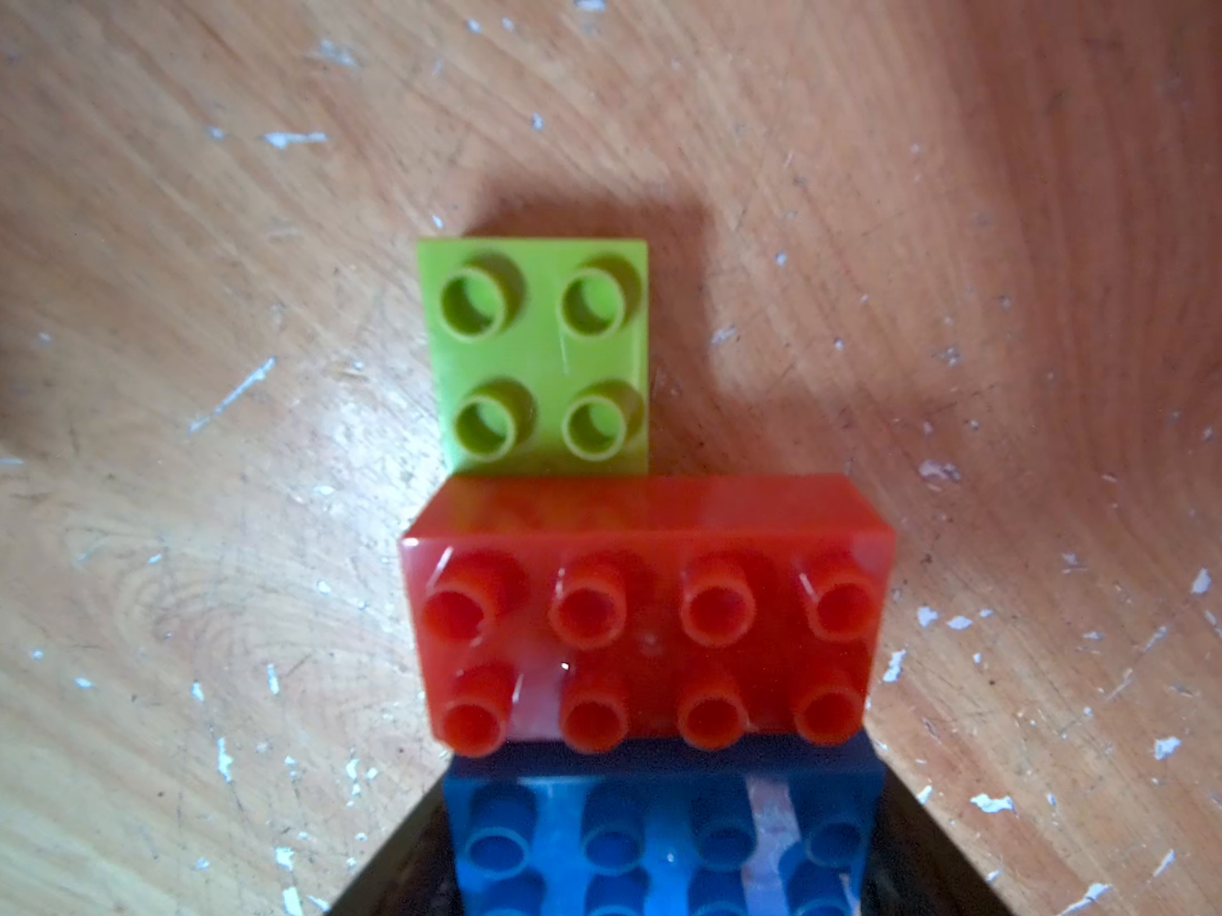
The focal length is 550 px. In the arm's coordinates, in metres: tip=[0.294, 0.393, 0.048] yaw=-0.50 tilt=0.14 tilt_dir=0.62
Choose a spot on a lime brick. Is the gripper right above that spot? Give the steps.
Lime brick: pixel (534, 309)
Going straight down, the gripper lands at: (664, 669)
Offset right in the image ~ -0.019 m
Offset up in the image ~ 0.074 m
Image right, in the arm's axes = (cos(yaw), sin(yaw)) = (cos(-0.50), sin(-0.50)) = (0.878, -0.479)
Image up, in the arm's axes = (-sin(yaw), cos(yaw)) = (0.479, 0.878)
Move = offset right * image right + offset up * image up = -0.019 * (0.878, -0.479) + 0.074 * (0.479, 0.878) = (0.019, 0.074) m
Target = tip + move = (0.294, 0.393) + (0.019, 0.074) = (0.313, 0.467) m
Distance to move = sqrt(0.019**2 + 0.074**2) = 0.076 m
Lined up (within 0.02 m)? 0.076 >= 0.02, so no
